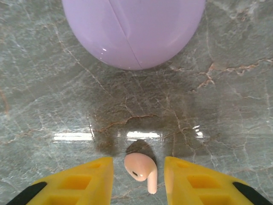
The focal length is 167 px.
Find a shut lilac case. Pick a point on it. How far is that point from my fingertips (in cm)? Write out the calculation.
Where the fingertips would meet: at (139, 163), depth ~ 9.3 cm
Shut lilac case: at (132, 30), depth ~ 5.6 cm
Ahead = object depth - fingertip depth = 5.6 - 9.3 = -3.7 cm
Right of the fingertips ~ -0.2 cm
Down from the fingertips ~ -5.9 cm
Distance = sqrt(ahead**2 + right**2 + down**2) = sqrt((-3.7)**2 + (-0.2)**2 + (-5.9)**2) = 7.0 cm
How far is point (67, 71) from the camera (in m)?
0.082
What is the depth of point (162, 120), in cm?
9.0
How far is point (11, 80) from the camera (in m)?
0.085
